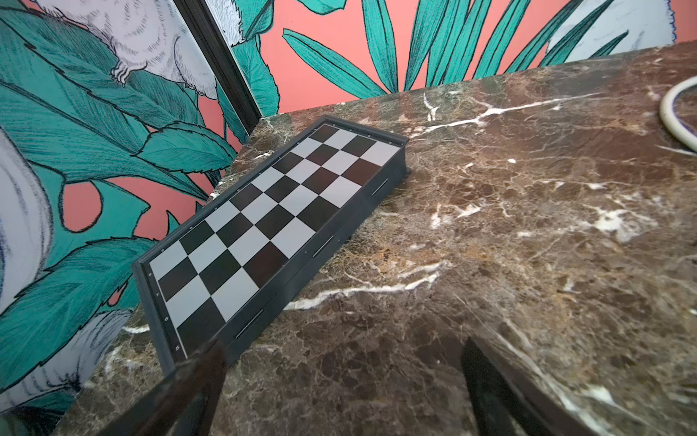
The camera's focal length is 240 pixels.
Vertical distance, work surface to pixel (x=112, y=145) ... 3.7 inches
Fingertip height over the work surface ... 3.0 inches
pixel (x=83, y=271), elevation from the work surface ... 1.2 inches
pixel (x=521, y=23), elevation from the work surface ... 1.5 inches
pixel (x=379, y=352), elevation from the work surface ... 0.0 inches
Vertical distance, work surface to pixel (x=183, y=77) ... 4.0 inches
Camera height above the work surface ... 6.9 inches
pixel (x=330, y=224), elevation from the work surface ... 1.2 inches
